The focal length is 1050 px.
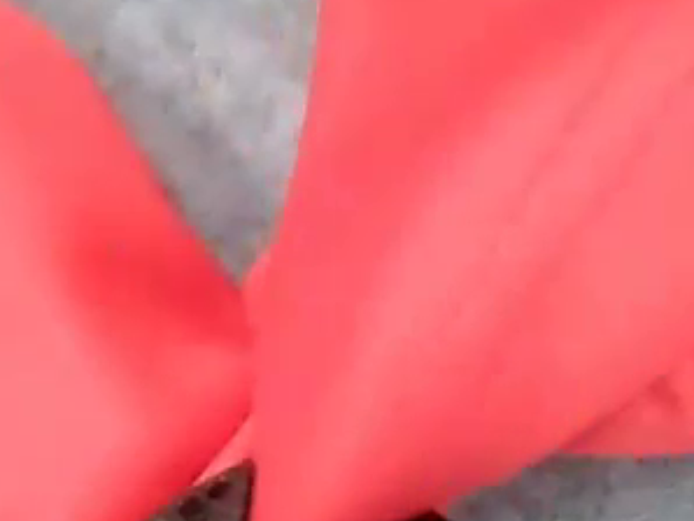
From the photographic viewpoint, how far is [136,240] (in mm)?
146

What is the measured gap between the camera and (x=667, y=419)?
147 millimetres

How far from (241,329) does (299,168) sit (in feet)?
0.079

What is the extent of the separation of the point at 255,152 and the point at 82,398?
0.043 metres

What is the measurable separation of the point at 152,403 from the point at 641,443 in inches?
2.74

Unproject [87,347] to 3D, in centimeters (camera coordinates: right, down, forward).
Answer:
(-3.4, 1.2, 14.0)

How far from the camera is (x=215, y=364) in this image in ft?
0.481

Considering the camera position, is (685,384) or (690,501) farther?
(690,501)

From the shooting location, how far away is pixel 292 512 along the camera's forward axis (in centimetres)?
12.2

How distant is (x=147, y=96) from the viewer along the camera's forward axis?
0.152m

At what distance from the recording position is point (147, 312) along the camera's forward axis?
0.145m

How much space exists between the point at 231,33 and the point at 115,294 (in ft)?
0.130

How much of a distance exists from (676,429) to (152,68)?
0.294 ft

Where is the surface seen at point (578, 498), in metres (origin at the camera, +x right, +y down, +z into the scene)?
(0.038, 0.039, 0.171)

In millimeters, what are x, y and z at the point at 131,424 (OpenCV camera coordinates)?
(-29, 22, 140)

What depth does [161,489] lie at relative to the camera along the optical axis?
0.471 ft

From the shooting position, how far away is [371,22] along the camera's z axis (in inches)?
5.49

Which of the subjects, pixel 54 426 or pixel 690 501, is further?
pixel 690 501

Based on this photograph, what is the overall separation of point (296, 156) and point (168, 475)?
49mm

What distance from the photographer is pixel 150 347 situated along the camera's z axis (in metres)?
0.143
